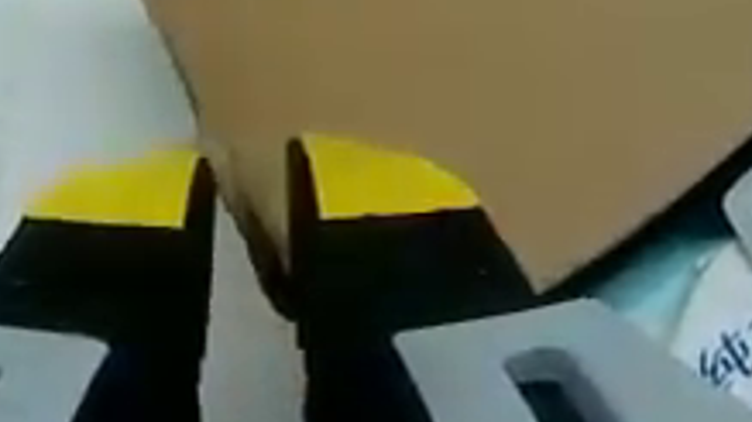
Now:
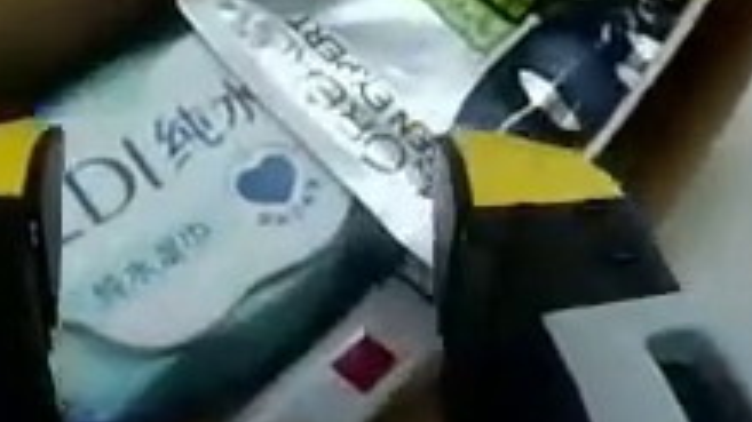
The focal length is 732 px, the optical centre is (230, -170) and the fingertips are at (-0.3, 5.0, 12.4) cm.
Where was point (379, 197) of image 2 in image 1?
out of view
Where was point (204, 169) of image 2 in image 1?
[739, 399]
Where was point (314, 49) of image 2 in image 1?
out of view
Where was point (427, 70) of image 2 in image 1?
out of view
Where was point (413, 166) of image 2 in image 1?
out of view
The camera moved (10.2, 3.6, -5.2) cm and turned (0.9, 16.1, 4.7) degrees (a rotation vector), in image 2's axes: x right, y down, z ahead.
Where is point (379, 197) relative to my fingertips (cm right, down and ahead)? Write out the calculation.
Same point in image 1: out of view, so can't triangulate
Estimated depth ≈ 16.8 cm
Right of the camera ≈ 3.8 cm
Down from the camera ≈ 9.5 cm
From the fingertips = (right, down, depth) - fingertips = (3.8, 9.5, 16.8) - (-0.3, 5.0, 12.4) = (4.1, 4.5, 4.4) cm
If I closed now, would that point be between the fingertips? no
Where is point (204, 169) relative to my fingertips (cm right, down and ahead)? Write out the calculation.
Same point in image 1: (739, 399)
Lens distortion: too large to triangulate
Estimated depth ≈ 17.4 cm
Right of the camera ≈ -0.7 cm
Down from the camera ≈ 8.8 cm
From the fingertips = (right, down, depth) - fingertips = (-0.7, 8.8, 17.4) - (-0.3, 5.0, 12.4) = (-0.4, 3.8, 5.0) cm
If I closed now, would that point be between the fingertips? no
